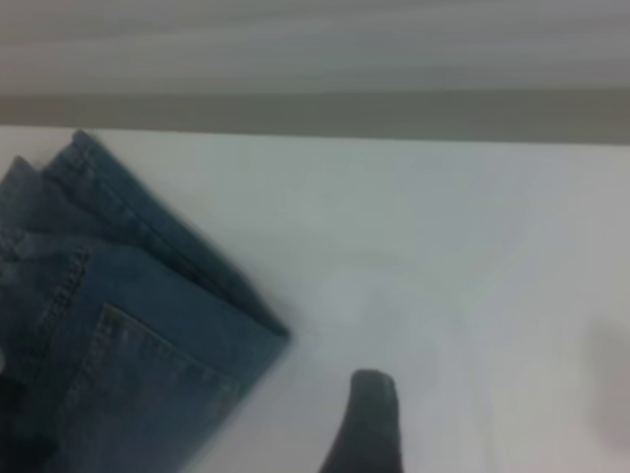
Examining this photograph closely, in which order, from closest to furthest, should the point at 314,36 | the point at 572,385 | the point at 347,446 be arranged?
1. the point at 347,446
2. the point at 572,385
3. the point at 314,36

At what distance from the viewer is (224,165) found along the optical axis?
497mm

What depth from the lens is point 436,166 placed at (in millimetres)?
437

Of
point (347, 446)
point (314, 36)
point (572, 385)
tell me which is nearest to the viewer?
point (347, 446)

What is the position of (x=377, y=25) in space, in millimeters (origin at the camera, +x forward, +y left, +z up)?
(443, -40, 135)

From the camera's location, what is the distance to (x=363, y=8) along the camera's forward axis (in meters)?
0.429

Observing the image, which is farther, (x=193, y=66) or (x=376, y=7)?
(x=193, y=66)

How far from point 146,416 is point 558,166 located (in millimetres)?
304

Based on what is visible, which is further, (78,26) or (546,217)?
(78,26)

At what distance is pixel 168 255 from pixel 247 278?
0.067 meters

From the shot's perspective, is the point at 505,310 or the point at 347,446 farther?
the point at 505,310

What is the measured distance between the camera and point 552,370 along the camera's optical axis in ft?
1.263

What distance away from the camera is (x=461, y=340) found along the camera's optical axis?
0.408m

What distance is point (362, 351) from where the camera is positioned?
429 millimetres

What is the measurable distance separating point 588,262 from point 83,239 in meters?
0.350

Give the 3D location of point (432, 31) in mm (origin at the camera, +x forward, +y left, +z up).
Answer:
(437, -74, 130)

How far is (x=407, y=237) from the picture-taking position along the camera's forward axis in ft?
1.423

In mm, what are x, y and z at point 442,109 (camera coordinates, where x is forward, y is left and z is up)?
(467, -86, 86)

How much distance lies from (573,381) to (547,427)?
0.094 feet

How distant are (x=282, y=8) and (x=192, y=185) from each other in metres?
0.142

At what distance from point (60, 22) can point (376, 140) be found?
0.257 meters

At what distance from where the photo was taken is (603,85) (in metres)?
0.430

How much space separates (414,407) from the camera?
410 millimetres
